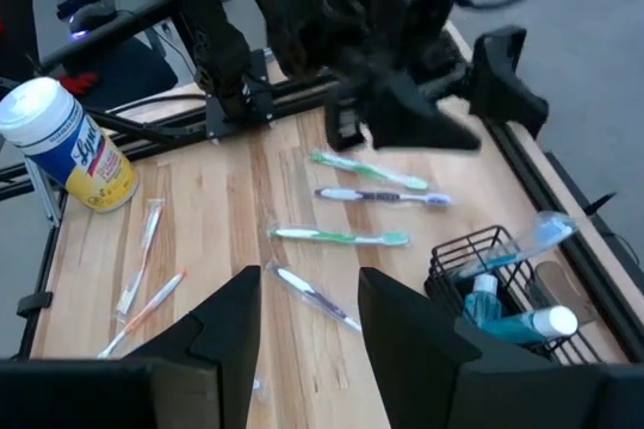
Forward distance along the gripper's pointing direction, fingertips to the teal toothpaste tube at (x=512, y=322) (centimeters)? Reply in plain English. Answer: The remaining forward travel before the fingers are even with the teal toothpaste tube at (x=512, y=322) is 20.1 cm.
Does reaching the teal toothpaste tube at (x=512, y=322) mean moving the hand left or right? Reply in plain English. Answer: The lateral correction needed for the teal toothpaste tube at (x=512, y=322) is to the right.
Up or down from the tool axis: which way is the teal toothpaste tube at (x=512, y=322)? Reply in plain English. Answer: To aim directly at the teal toothpaste tube at (x=512, y=322), the end effector must shift, in its own frame, down.
